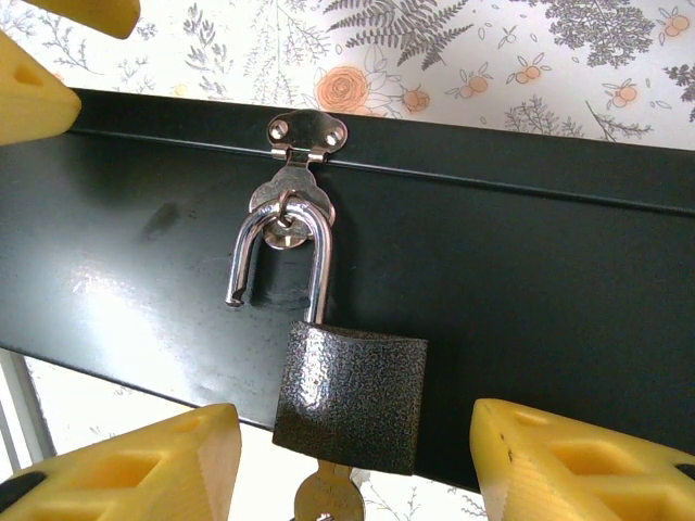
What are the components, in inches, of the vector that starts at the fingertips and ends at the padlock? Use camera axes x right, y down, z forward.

(0.0, -0.3, -0.3)

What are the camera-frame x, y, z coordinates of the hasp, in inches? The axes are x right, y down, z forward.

(-0.4, -1.3, 4.4)

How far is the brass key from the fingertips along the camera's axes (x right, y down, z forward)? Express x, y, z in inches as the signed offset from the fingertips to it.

(-0.2, 0.5, -0.2)

